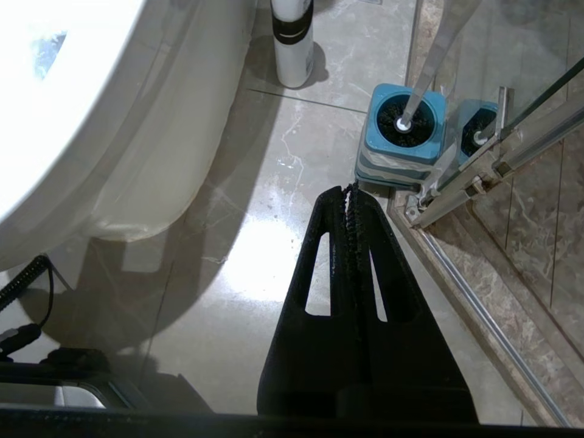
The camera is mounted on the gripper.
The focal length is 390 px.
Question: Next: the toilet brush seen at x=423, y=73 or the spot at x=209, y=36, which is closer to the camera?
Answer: the toilet brush seen at x=423, y=73

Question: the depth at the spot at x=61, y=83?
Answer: 284 millimeters

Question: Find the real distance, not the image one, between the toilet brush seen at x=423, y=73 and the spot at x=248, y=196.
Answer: 363 millimeters

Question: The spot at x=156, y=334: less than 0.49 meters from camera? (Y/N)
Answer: N

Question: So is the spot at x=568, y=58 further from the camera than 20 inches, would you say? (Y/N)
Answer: N

